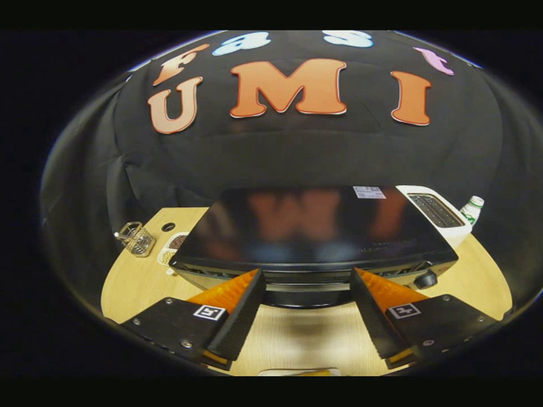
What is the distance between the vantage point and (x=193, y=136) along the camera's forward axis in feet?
2.11

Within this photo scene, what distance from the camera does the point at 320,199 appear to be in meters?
0.27

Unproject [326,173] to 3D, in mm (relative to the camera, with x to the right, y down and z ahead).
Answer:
(194, -128, 642)

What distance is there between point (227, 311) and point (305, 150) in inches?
23.88

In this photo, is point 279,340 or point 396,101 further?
point 396,101

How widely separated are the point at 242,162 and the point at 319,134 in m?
0.30

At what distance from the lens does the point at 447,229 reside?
19.6cm

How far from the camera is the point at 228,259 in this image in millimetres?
189

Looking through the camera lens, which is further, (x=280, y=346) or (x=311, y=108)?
(x=311, y=108)

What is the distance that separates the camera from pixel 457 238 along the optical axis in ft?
0.62

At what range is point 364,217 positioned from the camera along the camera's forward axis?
0.710 ft

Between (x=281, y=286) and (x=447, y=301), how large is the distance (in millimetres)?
162

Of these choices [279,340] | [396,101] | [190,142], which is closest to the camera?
[279,340]

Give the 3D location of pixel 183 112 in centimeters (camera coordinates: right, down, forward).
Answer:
(-36.9, -40.5, 58.7)

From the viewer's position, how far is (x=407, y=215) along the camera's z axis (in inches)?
8.04

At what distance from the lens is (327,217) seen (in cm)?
22.8

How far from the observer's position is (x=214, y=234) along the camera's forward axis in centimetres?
22.9

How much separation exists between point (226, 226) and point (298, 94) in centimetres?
51.6

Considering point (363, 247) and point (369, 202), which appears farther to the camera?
point (369, 202)

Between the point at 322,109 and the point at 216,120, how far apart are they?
369mm

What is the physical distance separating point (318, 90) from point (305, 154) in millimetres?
265

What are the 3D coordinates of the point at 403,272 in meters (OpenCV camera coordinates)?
(0.140, 0.088, 0.151)

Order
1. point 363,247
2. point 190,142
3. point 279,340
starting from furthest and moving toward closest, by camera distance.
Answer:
point 190,142 → point 279,340 → point 363,247
